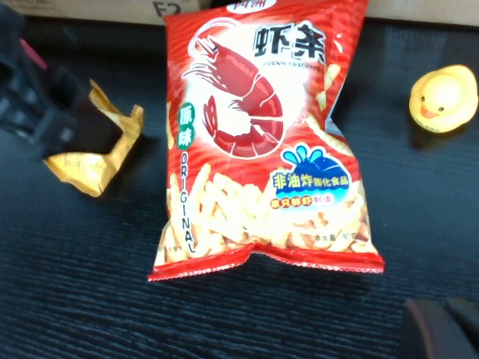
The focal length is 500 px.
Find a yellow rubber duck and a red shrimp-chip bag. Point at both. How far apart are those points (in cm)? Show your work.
Yellow rubber duck: at (444, 97), depth ≈ 35.9 cm
Red shrimp-chip bag: at (263, 182), depth ≈ 32.9 cm
Offset in the image plane ≈ 14.3 cm
Depth offset = 35.9 - 32.9 = 3.0 cm
Distance = √(offset in the image plane² + depth offset²) = √(14.3² + 3.0²) = 14.6 cm
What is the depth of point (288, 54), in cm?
34.4
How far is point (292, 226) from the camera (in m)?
0.325
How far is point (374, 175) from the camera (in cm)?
38.5
